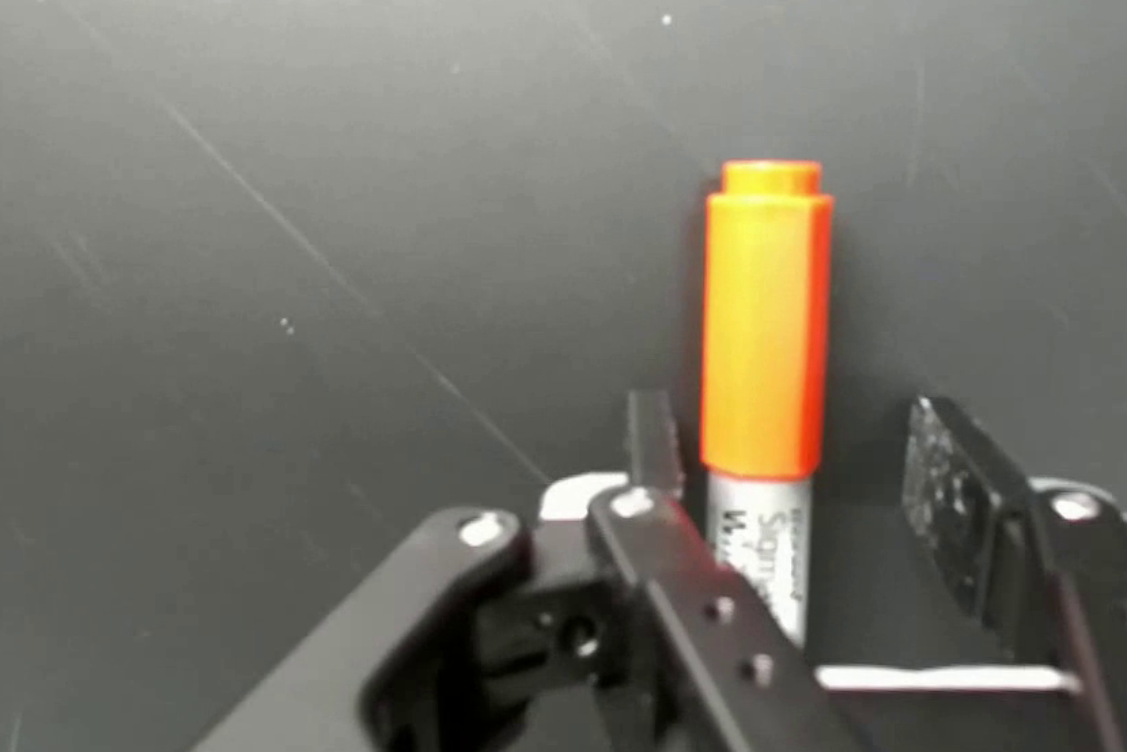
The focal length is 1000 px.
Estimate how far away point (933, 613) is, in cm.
17.7
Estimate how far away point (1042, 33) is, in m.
0.16
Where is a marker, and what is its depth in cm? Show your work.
Position in the image: (766, 286)
Edge pixels: (703, 397), (822, 403)
Apparent span = sqrt((822 - 703)^2 + (403 - 397)^2) = 119 px
True span: about 1.9 cm
Distance = focal length * true span / apparent span = 1000 * 1.9 / 119 = 16.0 cm
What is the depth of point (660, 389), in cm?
17.1
